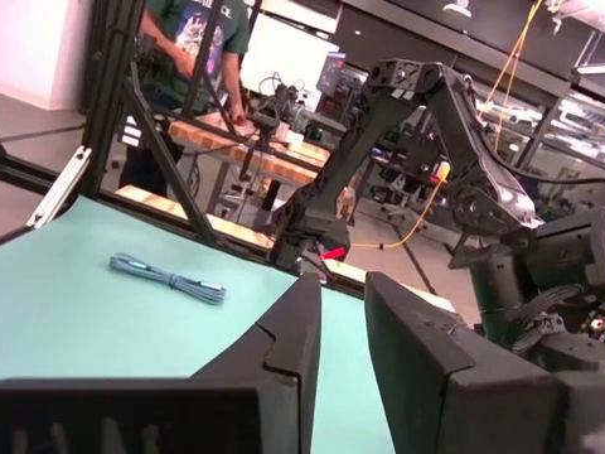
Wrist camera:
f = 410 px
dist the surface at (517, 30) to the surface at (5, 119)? 4.68 meters
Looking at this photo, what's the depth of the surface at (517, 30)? 4.00 meters
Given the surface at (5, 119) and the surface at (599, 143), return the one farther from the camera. the surface at (599, 143)
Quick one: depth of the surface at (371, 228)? 4.09 meters
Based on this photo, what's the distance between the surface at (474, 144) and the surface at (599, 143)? 5.18 meters
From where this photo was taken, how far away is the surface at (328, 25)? 3.93 meters
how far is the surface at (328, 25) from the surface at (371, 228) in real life 2.02 meters
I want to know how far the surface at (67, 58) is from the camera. 3.62 meters
